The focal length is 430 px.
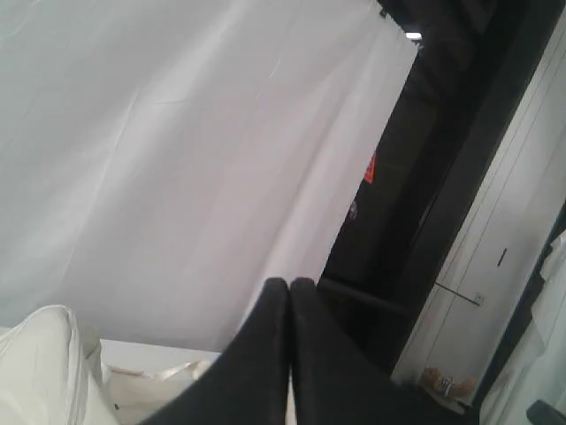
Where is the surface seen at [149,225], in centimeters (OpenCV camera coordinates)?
(-25.3, 6.1, 83.9)

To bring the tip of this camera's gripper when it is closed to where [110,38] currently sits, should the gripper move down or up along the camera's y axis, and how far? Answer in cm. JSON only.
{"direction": "up", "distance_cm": 27.2}

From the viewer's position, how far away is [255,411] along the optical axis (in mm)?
62

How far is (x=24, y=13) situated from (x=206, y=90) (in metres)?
0.300

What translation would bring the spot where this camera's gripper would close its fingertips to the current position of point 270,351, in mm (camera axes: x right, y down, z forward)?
(-4, -3, -40)

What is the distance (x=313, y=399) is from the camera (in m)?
0.065

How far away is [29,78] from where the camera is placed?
64.2 cm

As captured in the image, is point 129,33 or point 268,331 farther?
point 129,33

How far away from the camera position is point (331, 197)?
3.583 ft

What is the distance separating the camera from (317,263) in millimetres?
1127

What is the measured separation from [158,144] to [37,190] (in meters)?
0.206

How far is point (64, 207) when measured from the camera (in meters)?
0.740

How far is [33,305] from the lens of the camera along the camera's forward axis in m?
0.767

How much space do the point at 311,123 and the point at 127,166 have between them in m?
0.420

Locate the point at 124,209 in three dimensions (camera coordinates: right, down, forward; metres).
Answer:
(-0.287, 0.029, 0.797)

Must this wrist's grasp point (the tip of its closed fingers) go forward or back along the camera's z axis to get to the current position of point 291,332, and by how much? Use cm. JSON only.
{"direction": "back", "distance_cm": 3.0}

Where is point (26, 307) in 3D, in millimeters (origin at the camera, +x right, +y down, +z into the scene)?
(-443, 198, 764)

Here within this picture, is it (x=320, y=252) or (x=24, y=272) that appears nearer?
(x=24, y=272)

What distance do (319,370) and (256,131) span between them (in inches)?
33.43

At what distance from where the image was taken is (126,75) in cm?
71.8

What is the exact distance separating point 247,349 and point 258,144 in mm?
850

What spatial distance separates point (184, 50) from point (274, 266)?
0.539 metres

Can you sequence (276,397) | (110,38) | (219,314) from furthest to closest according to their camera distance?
1. (219,314)
2. (110,38)
3. (276,397)

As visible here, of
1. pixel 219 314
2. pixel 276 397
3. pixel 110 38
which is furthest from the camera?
pixel 219 314

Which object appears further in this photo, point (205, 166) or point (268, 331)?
point (205, 166)

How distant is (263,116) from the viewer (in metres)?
0.904

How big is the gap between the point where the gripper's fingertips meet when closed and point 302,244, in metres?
0.969
